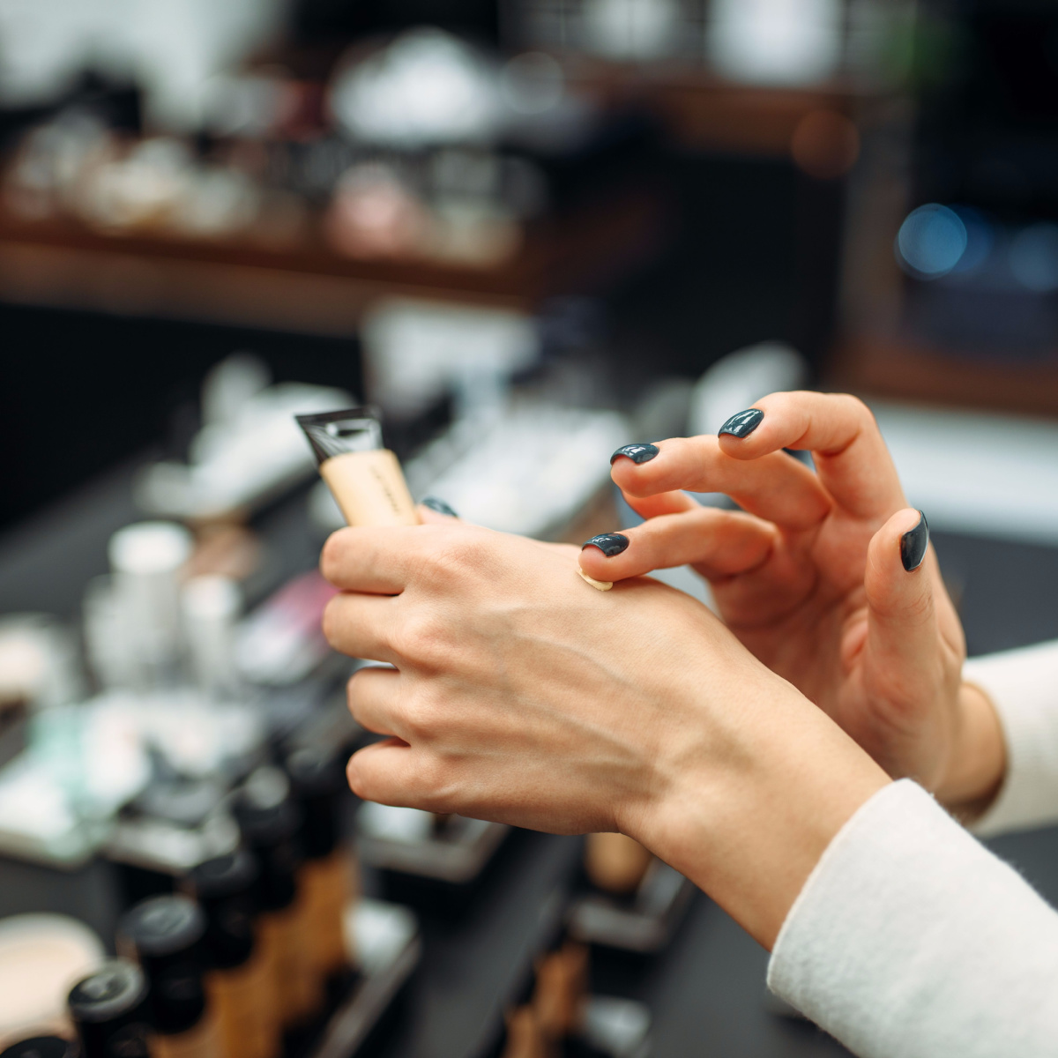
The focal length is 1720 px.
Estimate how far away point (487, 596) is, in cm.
52.7
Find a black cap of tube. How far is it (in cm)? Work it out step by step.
Pixel: (168, 957)
Edges: (155, 896), (183, 1031)
Span in the image = √((183 − 155)² + (1031 − 896)²) = 138 px
Real span ≈ 4.6 cm
Depth = focal length × real span ÷ span in the image = 1720 × 4.6 ÷ 138 = 57.3 cm
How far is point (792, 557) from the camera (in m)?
0.617
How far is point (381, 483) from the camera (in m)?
0.568
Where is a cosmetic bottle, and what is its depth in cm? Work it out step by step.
Pixel: (279, 890)
Edges: (261, 768), (295, 1024)
Span in the image = √((295 − 261)² + (1024 − 768)²) = 258 px
Real span ≈ 9.7 cm
Depth = focal length × real span ÷ span in the image = 1720 × 9.7 ÷ 258 = 64.7 cm
